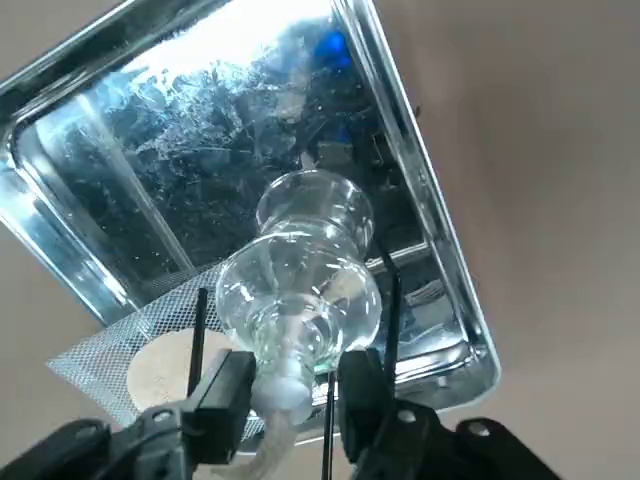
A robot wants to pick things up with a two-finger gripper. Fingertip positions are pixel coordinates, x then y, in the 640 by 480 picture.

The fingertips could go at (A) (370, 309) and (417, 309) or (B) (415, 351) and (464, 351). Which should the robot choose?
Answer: A

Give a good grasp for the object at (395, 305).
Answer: [[368, 306], [419, 307]]

